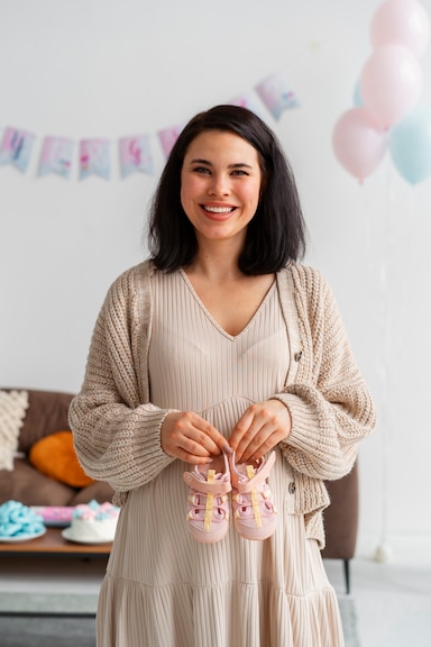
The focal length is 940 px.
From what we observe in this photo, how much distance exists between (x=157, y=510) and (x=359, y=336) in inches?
116

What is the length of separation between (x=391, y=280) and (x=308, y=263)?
39cm

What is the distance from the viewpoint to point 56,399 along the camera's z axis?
4.38 m

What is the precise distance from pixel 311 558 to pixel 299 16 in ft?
11.0

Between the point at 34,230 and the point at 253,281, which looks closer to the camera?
the point at 253,281

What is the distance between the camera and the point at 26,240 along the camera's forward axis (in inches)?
179

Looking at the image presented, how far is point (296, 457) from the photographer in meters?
1.52

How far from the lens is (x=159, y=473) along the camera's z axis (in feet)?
5.00

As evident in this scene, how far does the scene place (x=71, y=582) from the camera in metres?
3.64

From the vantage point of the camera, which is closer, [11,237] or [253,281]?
[253,281]

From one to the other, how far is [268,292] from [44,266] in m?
3.11

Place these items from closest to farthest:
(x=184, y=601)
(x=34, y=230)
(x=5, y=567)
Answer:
(x=184, y=601), (x=5, y=567), (x=34, y=230)

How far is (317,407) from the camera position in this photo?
148cm

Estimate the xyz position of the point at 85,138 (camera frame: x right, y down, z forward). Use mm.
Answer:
(-619, -882, 4492)

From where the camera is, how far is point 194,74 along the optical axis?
4425mm

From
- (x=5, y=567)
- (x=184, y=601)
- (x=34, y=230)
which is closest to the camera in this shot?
(x=184, y=601)

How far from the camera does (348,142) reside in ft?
12.7

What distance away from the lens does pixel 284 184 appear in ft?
5.21

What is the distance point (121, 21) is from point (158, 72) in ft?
0.98

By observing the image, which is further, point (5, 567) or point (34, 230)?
point (34, 230)

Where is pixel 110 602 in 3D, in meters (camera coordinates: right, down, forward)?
(-0.17, 0.45, 1.52)

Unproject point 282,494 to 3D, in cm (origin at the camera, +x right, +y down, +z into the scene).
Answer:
(11, 27, 151)

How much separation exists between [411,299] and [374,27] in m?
1.21
